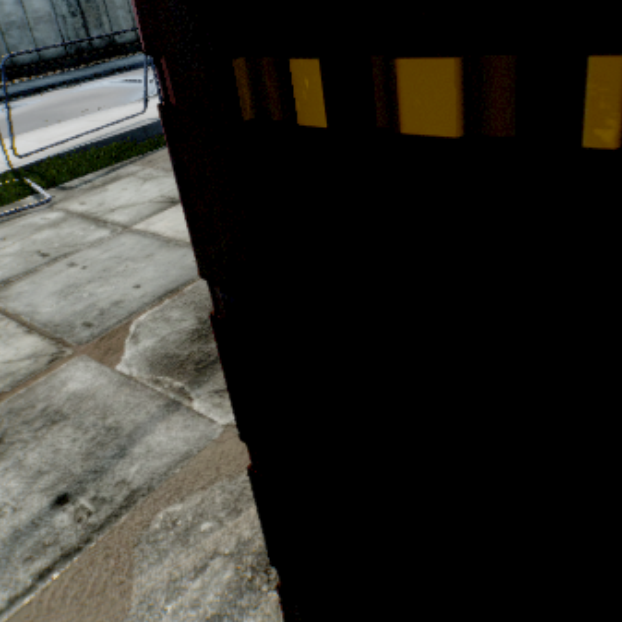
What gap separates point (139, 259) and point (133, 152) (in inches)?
216

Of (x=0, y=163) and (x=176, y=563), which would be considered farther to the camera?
(x=0, y=163)

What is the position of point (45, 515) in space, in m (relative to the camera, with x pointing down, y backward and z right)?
(1.23, -3.80, -1.63)

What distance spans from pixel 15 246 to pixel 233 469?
214 inches

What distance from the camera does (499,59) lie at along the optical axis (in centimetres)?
106

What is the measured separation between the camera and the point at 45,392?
4.89 meters

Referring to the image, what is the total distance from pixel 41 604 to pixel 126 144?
9.48m

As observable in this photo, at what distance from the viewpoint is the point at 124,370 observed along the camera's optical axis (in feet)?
16.4

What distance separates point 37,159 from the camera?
38.1 feet

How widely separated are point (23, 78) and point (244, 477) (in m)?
25.0

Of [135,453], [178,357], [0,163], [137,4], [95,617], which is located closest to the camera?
[137,4]

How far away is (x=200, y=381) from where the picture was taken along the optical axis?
15.5 ft

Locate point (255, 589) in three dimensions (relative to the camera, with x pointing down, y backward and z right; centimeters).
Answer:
(140, -318, -29)

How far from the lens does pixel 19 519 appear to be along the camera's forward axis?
12.5ft

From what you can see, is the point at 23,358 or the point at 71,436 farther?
the point at 23,358

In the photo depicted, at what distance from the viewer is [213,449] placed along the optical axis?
4.08 meters

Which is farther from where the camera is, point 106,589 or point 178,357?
point 178,357

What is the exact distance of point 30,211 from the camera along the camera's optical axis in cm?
889

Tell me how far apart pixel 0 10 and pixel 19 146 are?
13.6 metres

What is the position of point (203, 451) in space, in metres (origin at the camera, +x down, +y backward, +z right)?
(0.91, -4.07, -0.72)

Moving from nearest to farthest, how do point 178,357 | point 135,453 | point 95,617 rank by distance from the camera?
point 95,617, point 135,453, point 178,357

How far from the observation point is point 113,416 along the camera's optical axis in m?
4.52

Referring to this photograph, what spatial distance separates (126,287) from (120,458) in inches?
102
